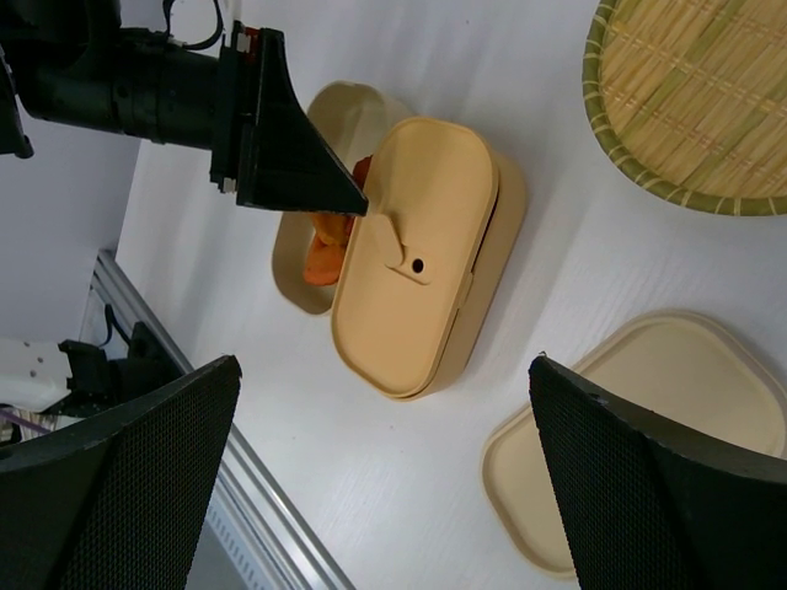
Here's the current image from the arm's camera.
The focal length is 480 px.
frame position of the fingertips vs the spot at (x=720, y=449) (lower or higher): higher
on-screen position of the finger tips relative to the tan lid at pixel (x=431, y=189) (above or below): below
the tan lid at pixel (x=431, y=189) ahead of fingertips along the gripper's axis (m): 0.178
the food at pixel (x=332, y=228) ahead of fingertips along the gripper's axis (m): 0.231
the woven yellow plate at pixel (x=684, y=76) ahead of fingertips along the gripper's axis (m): 0.176
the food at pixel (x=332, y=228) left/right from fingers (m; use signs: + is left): +0.047
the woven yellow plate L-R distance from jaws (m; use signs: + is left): -0.161
